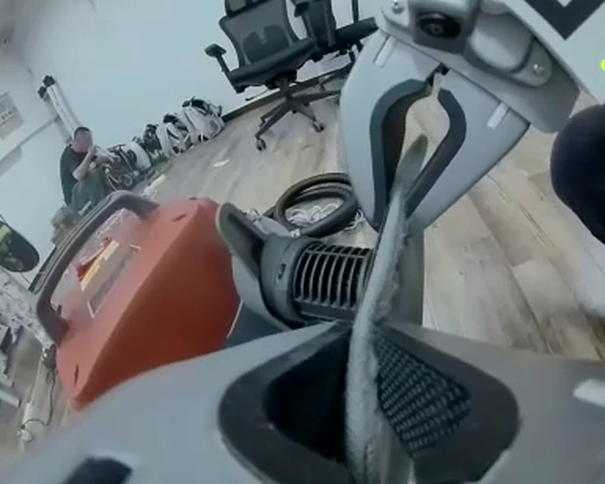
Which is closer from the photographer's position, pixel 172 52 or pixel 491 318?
pixel 491 318

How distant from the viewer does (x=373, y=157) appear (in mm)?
128

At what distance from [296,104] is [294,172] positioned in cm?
71.0

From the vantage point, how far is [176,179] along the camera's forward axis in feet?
6.505

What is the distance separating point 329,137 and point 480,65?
49.89 inches

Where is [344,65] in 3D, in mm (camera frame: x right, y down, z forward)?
(380, -1856, 2060)

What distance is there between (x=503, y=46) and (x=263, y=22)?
2.117 m

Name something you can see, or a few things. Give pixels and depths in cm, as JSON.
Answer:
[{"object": "ribbed inlet", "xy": [330, 278], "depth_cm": 14.8}]

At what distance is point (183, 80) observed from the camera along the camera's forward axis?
2.358 metres

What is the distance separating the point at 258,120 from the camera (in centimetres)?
214.5

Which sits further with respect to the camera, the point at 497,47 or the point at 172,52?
the point at 172,52

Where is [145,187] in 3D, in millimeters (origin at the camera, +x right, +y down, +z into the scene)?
(-1696, -526, 2358)

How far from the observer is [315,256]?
0.161 m

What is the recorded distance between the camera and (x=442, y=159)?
11.1 centimetres

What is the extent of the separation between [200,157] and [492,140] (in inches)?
94.34

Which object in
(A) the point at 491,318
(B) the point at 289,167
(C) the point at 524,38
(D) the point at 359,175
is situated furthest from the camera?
(B) the point at 289,167

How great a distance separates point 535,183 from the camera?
482mm

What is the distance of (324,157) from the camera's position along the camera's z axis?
43.45 inches
